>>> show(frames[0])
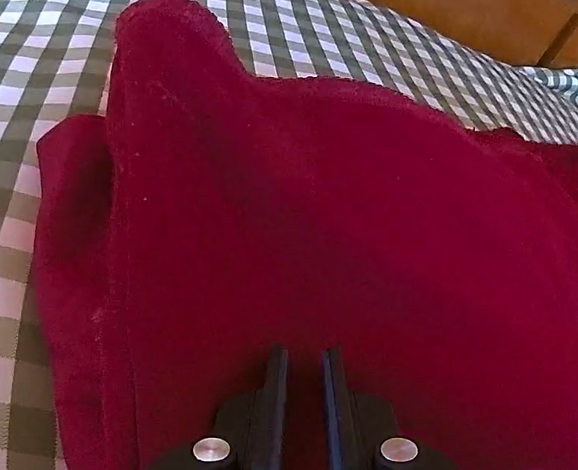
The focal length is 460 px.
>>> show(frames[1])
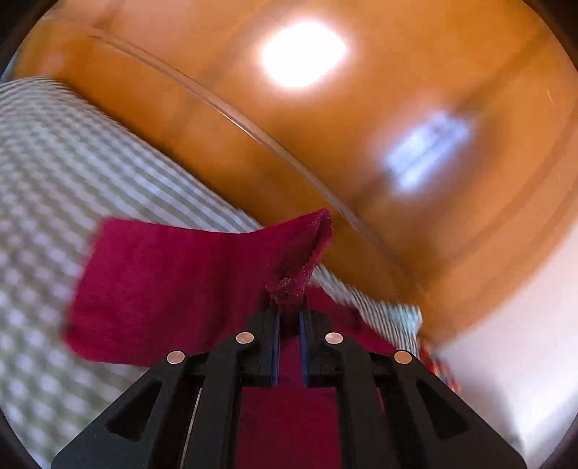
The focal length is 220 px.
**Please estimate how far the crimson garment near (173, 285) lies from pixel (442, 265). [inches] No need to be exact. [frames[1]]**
28 inches.

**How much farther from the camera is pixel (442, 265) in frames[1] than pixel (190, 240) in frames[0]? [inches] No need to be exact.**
18 inches.

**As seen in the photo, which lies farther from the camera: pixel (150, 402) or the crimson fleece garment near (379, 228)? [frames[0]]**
The crimson fleece garment near (379, 228).

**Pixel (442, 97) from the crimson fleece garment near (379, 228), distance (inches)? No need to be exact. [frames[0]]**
10 inches.

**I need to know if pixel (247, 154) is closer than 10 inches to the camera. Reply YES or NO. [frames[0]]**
YES.

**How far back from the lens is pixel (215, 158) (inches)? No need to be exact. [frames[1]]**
16 inches.

